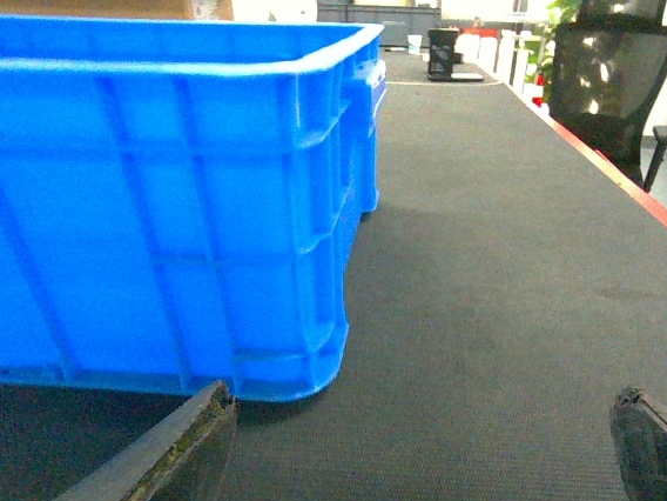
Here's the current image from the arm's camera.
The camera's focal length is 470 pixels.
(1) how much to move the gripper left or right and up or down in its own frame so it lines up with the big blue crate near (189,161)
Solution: 8.8 centimetres to the left, 2.3 centimetres up
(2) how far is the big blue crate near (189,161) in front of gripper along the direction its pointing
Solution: approx. 10.7 centimetres
